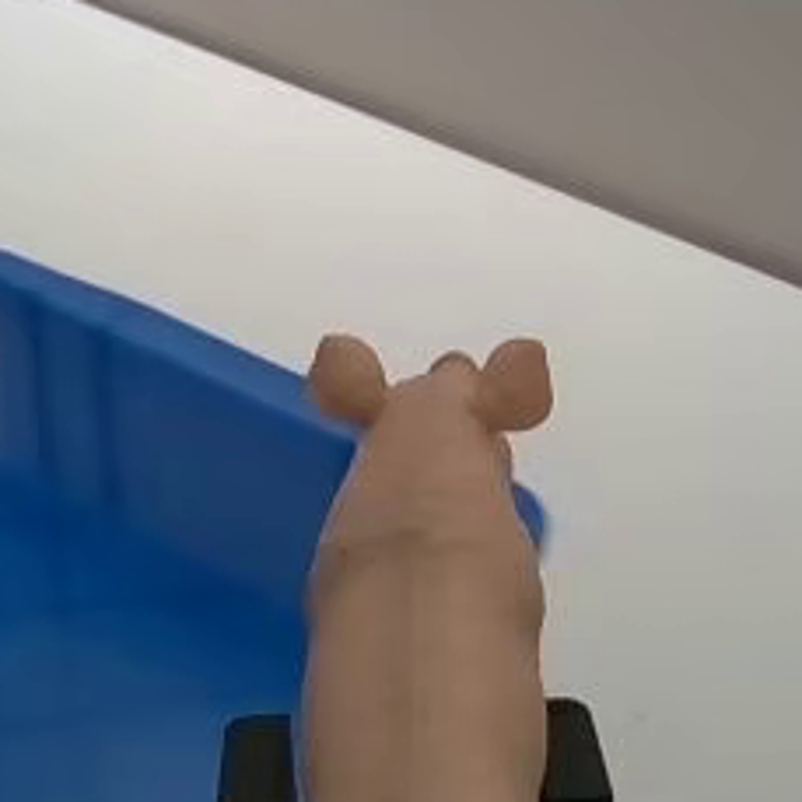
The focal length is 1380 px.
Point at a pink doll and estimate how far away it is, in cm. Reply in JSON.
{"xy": [422, 649], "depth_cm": 15.4}
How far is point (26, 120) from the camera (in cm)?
55.4
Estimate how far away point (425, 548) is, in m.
0.162
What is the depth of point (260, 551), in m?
0.360
